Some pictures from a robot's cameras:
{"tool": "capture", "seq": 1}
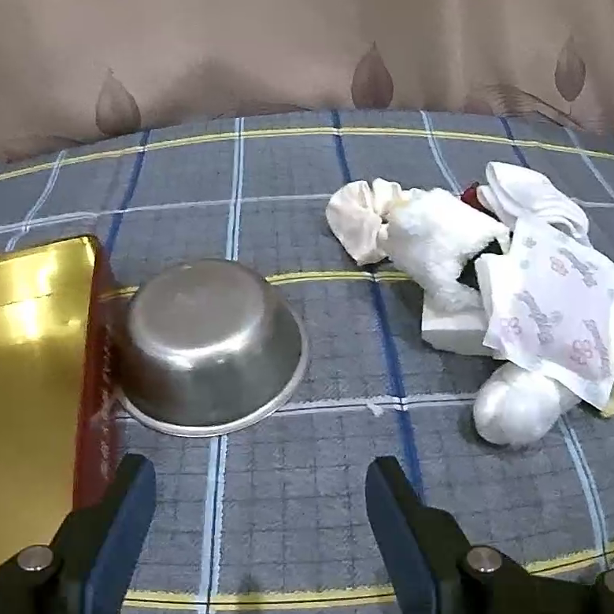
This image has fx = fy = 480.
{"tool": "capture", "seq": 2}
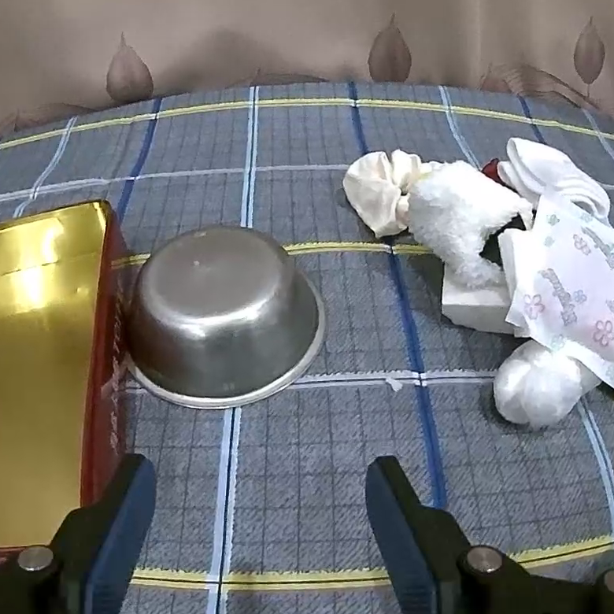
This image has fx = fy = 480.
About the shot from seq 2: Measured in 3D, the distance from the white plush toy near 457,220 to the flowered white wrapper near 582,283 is 81 mm.
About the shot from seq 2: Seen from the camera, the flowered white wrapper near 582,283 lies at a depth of 220 mm.
